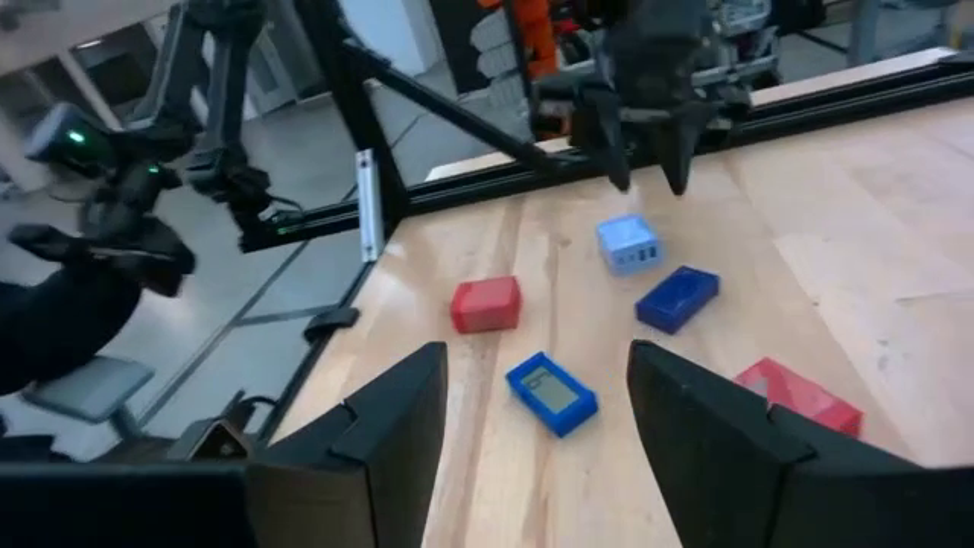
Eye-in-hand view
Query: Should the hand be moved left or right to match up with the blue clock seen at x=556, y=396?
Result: Hmm, right.
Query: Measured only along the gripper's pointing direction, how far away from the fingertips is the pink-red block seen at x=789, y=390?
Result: About 131 mm.
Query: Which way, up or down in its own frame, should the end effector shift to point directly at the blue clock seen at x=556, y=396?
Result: It's down.
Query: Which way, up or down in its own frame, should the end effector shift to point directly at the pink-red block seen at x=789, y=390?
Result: It's down in the gripper's frame.
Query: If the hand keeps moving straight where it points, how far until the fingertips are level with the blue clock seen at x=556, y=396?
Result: Roughly 185 mm.
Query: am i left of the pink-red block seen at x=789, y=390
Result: Yep.
